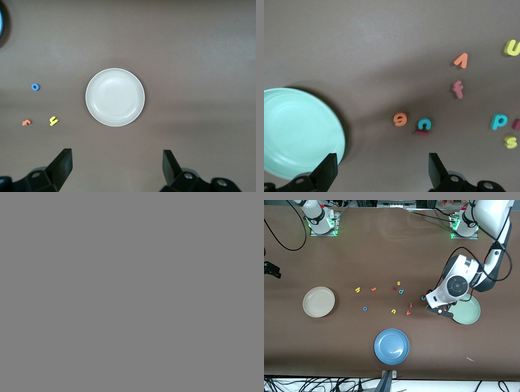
the green plate at (300, 132) lateral offset (centimeters; count right as positive): -18
